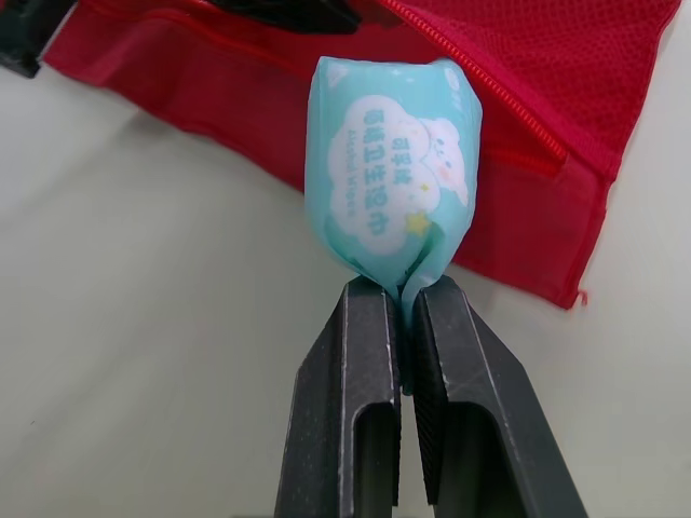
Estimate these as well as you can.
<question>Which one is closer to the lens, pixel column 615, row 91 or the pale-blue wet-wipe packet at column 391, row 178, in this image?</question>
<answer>It looks like the pale-blue wet-wipe packet at column 391, row 178 is nearer.</answer>
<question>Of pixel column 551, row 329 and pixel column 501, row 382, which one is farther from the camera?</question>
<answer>pixel column 551, row 329</answer>
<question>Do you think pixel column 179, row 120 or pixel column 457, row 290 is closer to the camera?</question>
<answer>It looks like pixel column 457, row 290 is nearer.</answer>
